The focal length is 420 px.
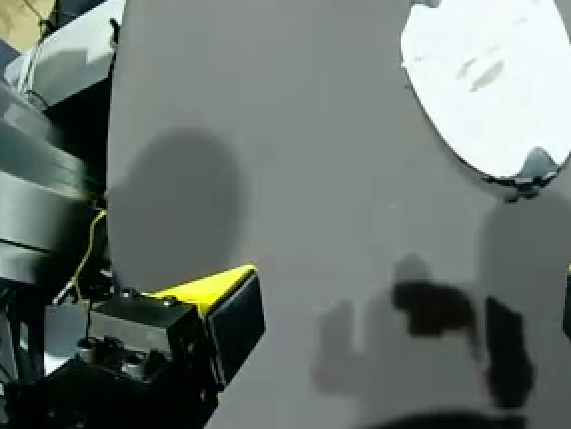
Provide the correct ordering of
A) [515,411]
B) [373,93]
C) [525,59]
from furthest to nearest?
[373,93] > [515,411] > [525,59]

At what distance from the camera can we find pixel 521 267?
23.5cm

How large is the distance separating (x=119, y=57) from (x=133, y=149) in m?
0.12

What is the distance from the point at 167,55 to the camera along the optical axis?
386mm

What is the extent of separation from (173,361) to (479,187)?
233mm

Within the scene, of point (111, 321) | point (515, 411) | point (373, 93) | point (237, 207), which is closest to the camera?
point (111, 321)

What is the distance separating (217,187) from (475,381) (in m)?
0.23

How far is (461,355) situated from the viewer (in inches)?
9.56

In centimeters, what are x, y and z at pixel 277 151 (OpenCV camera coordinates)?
(-0.6, -4.7, 31.7)

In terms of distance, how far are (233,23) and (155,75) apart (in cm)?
9.3

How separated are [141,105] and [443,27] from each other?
28.8 centimetres

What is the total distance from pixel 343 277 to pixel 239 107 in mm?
159

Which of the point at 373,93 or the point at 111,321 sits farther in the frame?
the point at 373,93

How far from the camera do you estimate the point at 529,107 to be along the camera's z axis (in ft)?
0.62

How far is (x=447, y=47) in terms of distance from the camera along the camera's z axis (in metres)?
0.22

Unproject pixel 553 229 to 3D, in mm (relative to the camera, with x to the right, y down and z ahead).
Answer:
(165, 16, 229)

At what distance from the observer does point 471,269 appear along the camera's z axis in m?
0.25

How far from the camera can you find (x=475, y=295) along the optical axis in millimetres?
245

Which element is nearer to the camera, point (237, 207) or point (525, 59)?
point (525, 59)

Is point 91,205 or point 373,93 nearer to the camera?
point 373,93

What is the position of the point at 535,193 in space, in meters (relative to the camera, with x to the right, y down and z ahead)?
(0.157, -0.009, 0.235)

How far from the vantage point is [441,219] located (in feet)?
0.85

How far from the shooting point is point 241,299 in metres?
0.11
